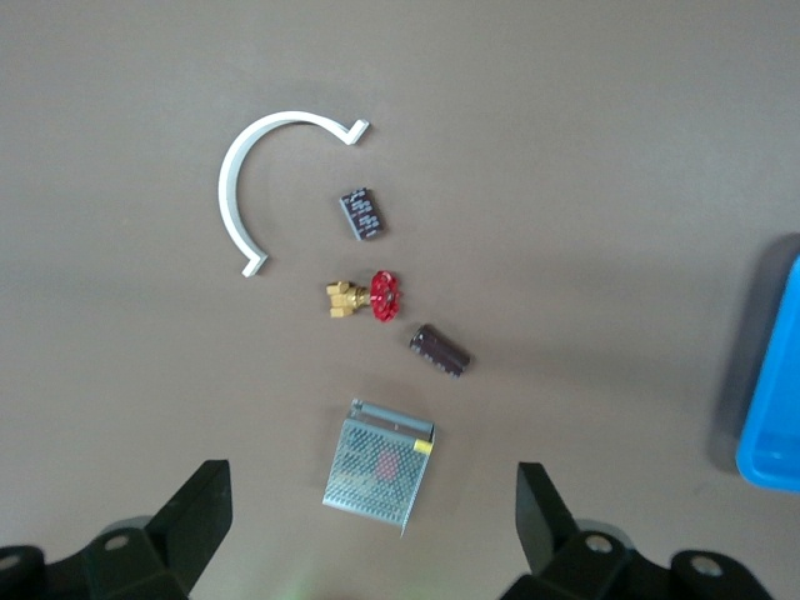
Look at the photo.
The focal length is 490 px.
Prompt: What's the distance to the white curved clip at (231, 165) from the camera position?
[A] 48.8 centimeters
[B] 22.6 centimeters
Response: [A]

Prompt: How far would my fingertips travel in a straight line to get to the red-handled brass valve at (348, 296)?
[A] 128.9 centimeters
[B] 18.2 centimeters
[C] 67.1 centimeters
[D] 34.9 centimeters
Response: [D]

Prompt: Which horizontal and vertical shift centers the end effector on the white curved clip at (231, 165)?
[A] left by 16.4 centimeters, then down by 17.4 centimeters
[B] left by 16.4 centimeters, then up by 17.4 centimeters
[C] right by 16.4 centimeters, then up by 17.4 centimeters
[D] right by 16.4 centimeters, then down by 17.4 centimeters
Response: [B]

Prompt: Tell me whether the hand should shift up or down, as the wrist camera sees it, to point at the red handwheel at (384, 290).
[A] up
[B] down
Response: [A]

Prompt: What's the along-axis gap between the gripper tips and the red handwheel at (384, 290)?
[A] 32.3 centimeters
[B] 12.0 centimeters
[C] 7.3 centimeters
[D] 19.6 centimeters
Response: [A]

